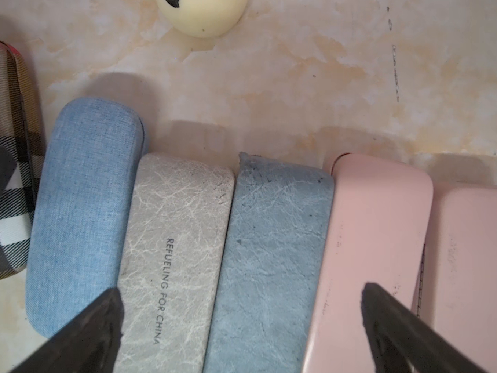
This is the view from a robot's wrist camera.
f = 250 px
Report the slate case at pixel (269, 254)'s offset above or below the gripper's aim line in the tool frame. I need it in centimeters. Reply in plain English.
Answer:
The gripper's vertical error to the slate case at pixel (269, 254), expressed in its own frame, is 3.7 centimeters down.
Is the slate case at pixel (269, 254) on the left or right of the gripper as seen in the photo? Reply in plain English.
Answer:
In this image, the slate case at pixel (269, 254) sits on the gripper's right.
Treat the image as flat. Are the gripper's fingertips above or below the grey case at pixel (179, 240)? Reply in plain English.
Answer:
In the image, the gripper's fingertips are below the grey case at pixel (179, 240).
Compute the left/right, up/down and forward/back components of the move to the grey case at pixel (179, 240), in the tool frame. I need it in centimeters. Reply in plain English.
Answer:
The hand-frame displacement from the fingertips to the grey case at pixel (179, 240) is 4.1 centimeters left, 2.9 centimeters down and 6.7 centimeters forward.
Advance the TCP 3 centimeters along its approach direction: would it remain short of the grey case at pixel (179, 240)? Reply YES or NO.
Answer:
YES.
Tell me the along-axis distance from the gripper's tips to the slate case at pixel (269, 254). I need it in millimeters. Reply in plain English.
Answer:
The slate case at pixel (269, 254) lies ahead of the gripper tips, along the gripper axis, by 64 millimeters.
